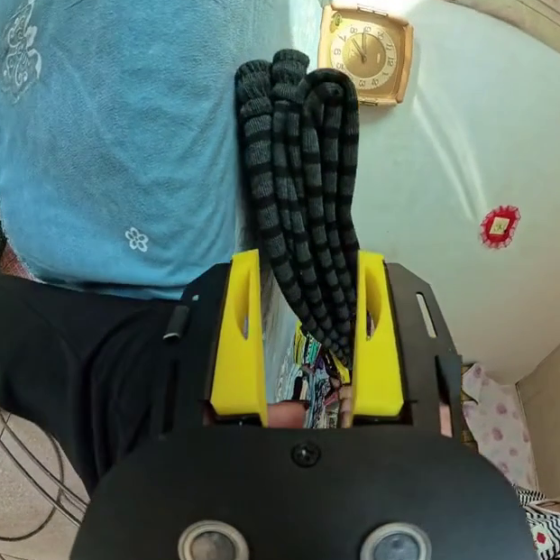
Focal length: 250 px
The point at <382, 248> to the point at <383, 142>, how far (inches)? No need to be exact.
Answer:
Around 27 inches
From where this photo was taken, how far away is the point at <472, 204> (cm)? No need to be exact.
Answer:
Around 119 centimetres
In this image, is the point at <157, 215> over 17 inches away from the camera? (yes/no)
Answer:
No
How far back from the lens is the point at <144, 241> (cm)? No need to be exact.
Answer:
Around 24 centimetres
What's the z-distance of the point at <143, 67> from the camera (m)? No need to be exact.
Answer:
Around 0.13 metres
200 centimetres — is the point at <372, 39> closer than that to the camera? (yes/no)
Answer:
Yes
